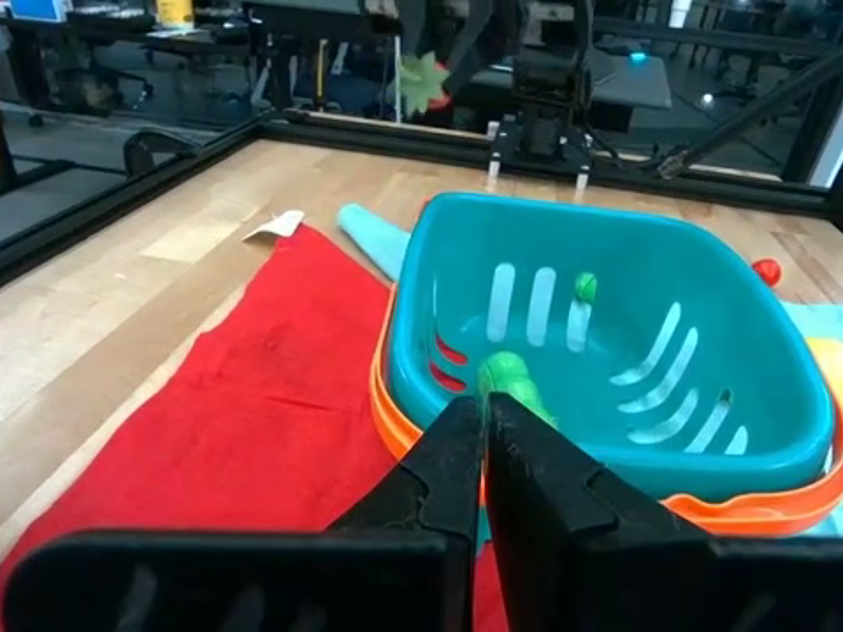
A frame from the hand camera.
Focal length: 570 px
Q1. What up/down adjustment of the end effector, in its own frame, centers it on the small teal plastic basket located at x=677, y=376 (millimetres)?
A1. 79 mm down

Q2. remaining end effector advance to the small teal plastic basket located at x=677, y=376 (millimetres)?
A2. 188 mm

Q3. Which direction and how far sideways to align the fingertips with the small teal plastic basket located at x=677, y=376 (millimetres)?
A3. 125 mm to the right

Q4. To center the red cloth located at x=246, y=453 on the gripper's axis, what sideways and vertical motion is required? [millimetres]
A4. 98 mm to the left, 95 mm down

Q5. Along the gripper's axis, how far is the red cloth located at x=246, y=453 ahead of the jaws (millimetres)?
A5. 135 mm

